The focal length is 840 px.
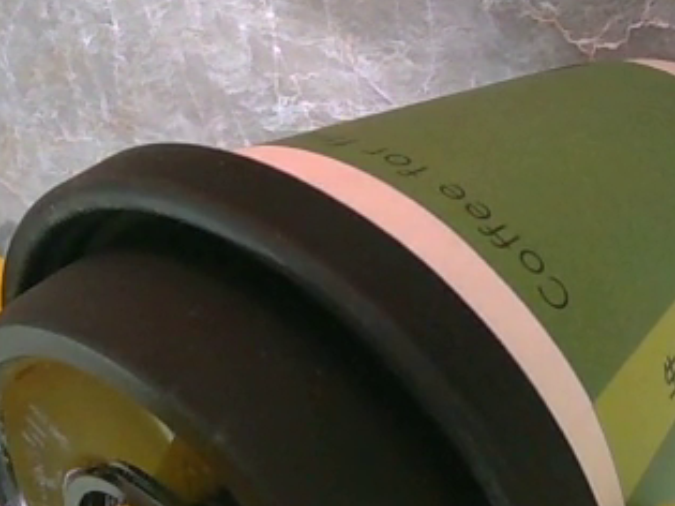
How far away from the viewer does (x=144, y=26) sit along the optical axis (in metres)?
0.273

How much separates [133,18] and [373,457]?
23.4cm

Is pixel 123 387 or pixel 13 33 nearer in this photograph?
pixel 123 387

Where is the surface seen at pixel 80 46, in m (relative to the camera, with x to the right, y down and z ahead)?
(-0.091, -0.074, 0.305)

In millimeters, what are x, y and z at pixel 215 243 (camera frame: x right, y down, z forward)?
(-12, -1, 84)

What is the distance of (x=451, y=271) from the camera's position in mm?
79

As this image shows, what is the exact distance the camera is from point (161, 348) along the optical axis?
7.5 cm

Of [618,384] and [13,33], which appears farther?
[13,33]

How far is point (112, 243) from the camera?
0.092 meters

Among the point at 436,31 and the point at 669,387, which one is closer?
the point at 669,387

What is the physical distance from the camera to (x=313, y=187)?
83 millimetres

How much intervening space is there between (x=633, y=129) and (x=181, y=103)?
0.600 feet

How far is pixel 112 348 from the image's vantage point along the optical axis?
0.076m

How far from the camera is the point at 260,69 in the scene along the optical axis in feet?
0.796

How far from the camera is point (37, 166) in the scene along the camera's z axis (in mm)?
366

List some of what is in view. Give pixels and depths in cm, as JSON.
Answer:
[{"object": "takeout coffee", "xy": [581, 213], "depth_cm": 9.7}]

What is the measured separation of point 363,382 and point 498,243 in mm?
21

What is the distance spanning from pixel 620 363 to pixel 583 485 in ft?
0.051
